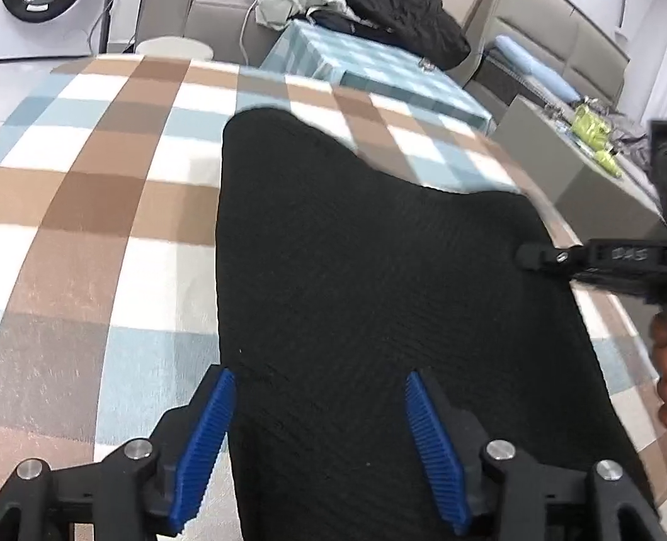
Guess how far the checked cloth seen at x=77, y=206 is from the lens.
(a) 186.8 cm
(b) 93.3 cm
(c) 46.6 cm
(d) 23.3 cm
d

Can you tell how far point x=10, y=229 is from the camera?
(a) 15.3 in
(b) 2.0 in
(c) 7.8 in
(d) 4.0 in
c

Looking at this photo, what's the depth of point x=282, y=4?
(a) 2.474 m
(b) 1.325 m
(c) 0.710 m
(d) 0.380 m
b

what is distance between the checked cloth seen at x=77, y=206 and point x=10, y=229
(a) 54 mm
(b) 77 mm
a

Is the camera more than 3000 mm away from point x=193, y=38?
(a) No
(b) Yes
a

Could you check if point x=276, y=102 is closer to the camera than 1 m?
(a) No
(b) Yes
b

